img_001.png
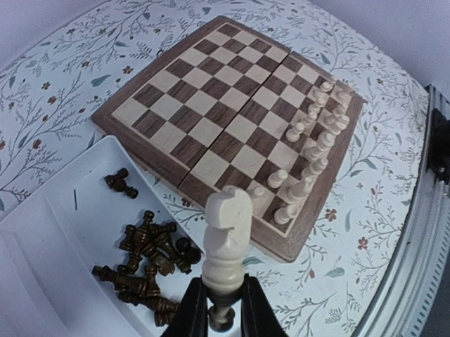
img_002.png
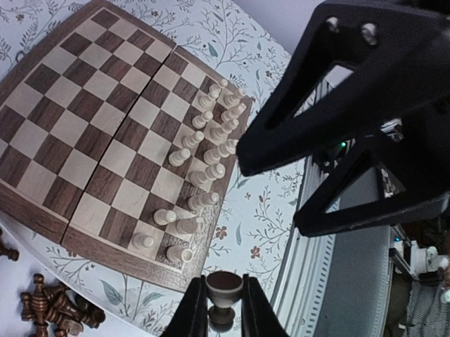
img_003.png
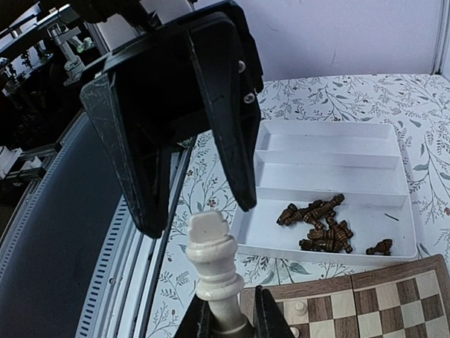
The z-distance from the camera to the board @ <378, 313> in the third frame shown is 231 mm.
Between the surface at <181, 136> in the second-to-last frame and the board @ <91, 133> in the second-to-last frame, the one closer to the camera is the board @ <91, 133> in the second-to-last frame.
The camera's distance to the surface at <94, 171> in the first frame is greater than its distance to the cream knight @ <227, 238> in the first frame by 181 mm.
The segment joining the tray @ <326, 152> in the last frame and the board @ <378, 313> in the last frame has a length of 270 mm.
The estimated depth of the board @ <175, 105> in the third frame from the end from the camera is 278 mm.
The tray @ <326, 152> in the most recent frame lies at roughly 412 mm from the camera.
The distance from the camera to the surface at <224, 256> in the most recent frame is 74 mm.
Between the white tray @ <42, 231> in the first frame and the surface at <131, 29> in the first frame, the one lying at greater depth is the surface at <131, 29> in the first frame.
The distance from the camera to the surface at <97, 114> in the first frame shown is 261 mm.
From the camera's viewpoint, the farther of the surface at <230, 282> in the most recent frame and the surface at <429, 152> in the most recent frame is the surface at <429, 152> in the most recent frame.
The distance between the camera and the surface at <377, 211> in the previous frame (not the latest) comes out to 96 mm.
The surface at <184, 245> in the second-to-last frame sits 236 mm from the camera.
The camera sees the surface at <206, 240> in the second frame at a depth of 253 mm.
